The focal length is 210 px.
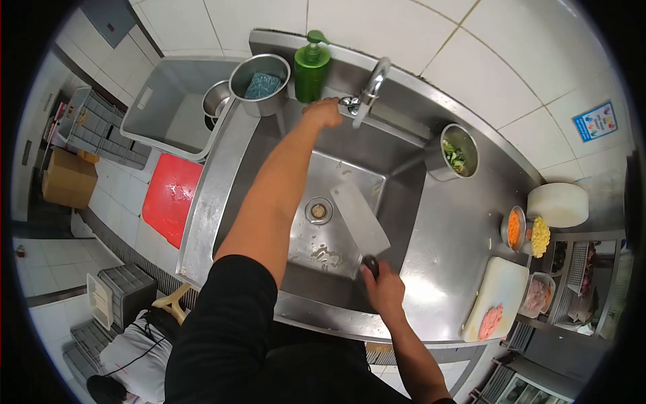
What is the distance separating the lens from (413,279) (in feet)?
1.731

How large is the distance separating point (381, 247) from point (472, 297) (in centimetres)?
45.9

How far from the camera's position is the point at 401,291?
1.328 feet

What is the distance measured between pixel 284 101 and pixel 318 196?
45.4cm

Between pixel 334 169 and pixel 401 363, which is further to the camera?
pixel 334 169

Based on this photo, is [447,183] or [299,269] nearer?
[447,183]

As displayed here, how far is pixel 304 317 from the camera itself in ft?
1.609

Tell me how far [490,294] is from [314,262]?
29.23 inches

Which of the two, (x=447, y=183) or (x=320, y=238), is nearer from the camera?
(x=447, y=183)

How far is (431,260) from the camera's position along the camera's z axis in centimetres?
53.6

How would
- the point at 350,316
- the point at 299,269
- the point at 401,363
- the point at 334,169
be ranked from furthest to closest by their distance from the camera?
the point at 334,169, the point at 299,269, the point at 350,316, the point at 401,363

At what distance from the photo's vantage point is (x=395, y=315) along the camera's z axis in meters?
0.361

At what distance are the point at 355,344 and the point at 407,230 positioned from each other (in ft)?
1.255

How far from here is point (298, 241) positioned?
0.860 metres

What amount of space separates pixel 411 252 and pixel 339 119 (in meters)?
0.400

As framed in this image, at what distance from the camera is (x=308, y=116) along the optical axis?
380 millimetres

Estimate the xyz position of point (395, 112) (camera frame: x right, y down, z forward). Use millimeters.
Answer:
(205, -263, 544)

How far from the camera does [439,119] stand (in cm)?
51.6

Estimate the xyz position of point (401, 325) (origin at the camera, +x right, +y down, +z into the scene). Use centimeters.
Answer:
(15.4, 25.3, 34.9)

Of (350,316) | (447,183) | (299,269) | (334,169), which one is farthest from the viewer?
(334,169)

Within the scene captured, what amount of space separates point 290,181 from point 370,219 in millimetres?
259

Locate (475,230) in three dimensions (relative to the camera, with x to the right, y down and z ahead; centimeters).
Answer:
(51.5, 9.7, 57.2)

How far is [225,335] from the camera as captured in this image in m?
0.142
